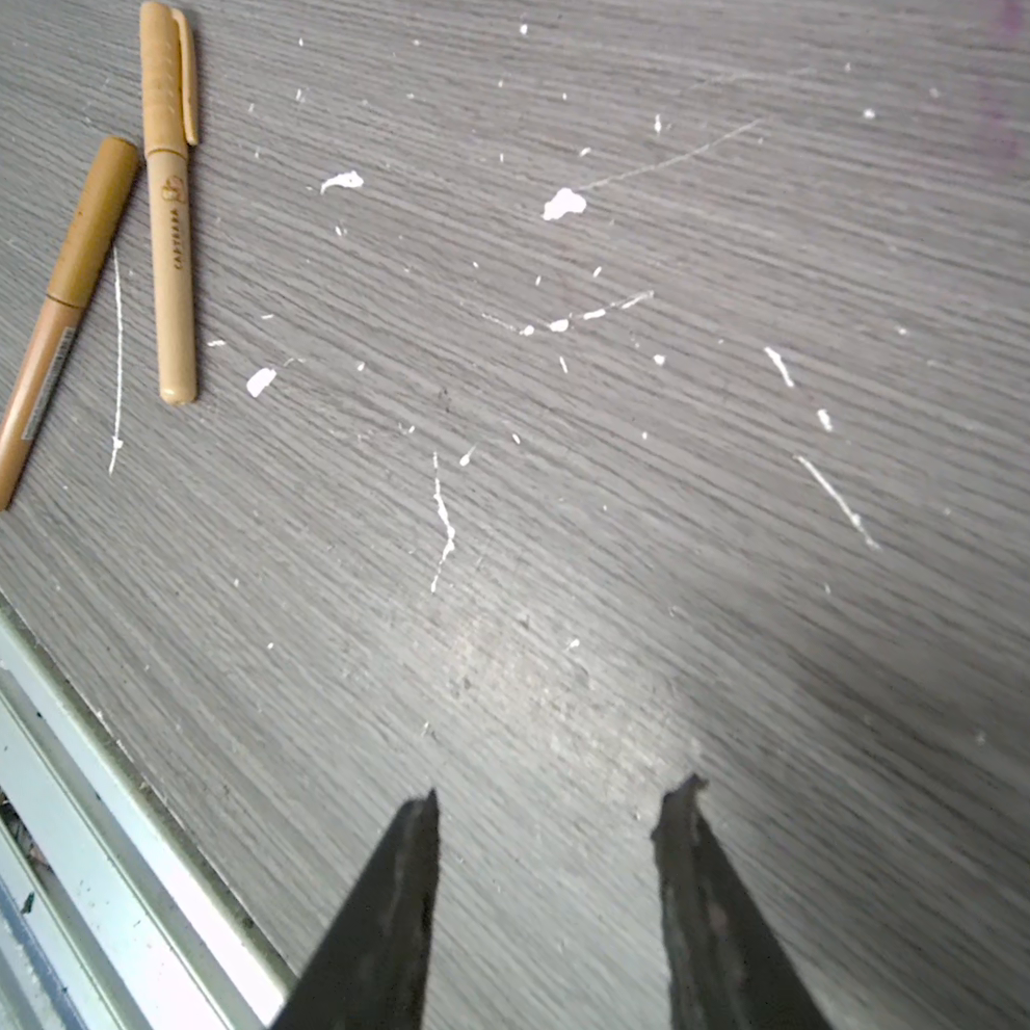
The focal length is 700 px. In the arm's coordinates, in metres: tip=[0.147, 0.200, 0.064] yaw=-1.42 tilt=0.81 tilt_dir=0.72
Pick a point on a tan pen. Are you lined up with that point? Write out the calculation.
Tan pen: at (105, 191)
Where the gripper would land if it went straight down: (677, 748)
Gap right in the picture: about -0.196 m
Gap up in the picture: about 0.156 m
Picture right, in the arm's axes = (cos(yaw), sin(yaw)) = (cos(-1.42), sin(-1.42)) = (0.150, -0.989)
Picture up, in the arm's axes = (-sin(yaw), cos(yaw)) = (0.989, 0.150)
Move = gap right * picture right + gap up * picture up = -0.196 * (0.150, -0.989) + 0.156 * (0.989, 0.150) = (0.125, 0.217) m
Goal = tip + move = (0.147, 0.200) + (0.125, 0.217) = (0.272, 0.417) m
Length of the move = sqrt(0.125^2 + 0.217^2) = 0.250 m
Lined up (within 0.02 m)? 0.250 >= 0.02, so no
